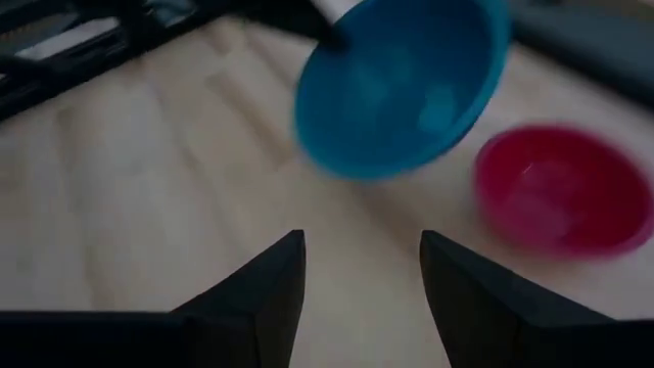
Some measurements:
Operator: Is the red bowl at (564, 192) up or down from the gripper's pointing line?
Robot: down
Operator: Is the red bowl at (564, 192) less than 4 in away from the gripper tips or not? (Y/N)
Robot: N.
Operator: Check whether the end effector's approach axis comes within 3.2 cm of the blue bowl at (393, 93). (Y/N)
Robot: N.
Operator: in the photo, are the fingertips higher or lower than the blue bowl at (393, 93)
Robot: Lower.
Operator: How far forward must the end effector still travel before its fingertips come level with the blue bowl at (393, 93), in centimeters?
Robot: 16.1
